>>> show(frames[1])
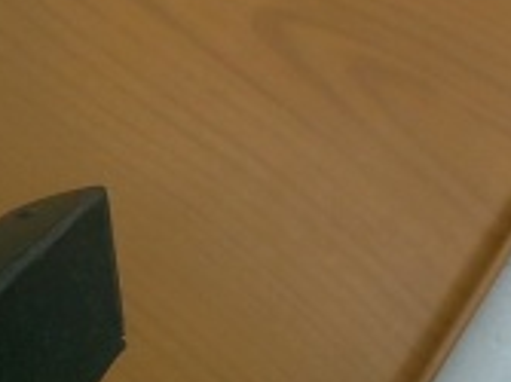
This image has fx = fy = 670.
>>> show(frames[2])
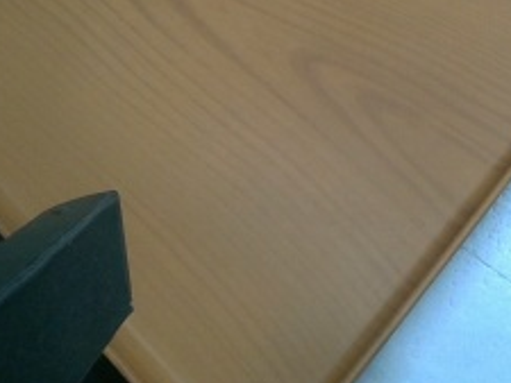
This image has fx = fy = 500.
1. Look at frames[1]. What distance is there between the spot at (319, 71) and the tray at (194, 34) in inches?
Approximately 1.8 inches.
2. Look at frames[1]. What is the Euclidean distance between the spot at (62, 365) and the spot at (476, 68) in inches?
Approximately 6.5 inches.
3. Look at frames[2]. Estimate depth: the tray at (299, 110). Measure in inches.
Approximately 8.6 inches.
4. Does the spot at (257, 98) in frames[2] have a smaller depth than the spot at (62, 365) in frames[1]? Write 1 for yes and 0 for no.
0
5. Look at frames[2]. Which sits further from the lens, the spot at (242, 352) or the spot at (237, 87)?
The spot at (237, 87).
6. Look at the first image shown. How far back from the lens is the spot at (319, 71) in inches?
Approximately 8.5 inches.
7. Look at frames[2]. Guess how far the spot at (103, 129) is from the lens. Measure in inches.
Approximately 9.2 inches.
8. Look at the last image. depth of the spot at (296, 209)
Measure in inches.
Approximately 7.7 inches.
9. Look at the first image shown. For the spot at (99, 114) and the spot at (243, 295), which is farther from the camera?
The spot at (99, 114).
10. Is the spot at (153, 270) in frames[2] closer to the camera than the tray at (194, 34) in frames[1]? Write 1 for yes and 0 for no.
1
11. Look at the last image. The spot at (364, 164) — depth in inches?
Approximately 7.9 inches.
